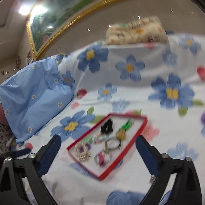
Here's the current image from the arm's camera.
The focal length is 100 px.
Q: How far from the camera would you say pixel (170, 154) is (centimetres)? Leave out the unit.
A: 19.5
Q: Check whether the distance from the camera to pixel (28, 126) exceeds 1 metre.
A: no
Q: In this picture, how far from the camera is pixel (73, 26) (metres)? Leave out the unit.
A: 0.779
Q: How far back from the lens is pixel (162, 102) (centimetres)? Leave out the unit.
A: 41.9
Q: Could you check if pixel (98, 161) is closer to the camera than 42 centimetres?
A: yes
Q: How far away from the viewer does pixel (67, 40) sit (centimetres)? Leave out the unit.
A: 91.2
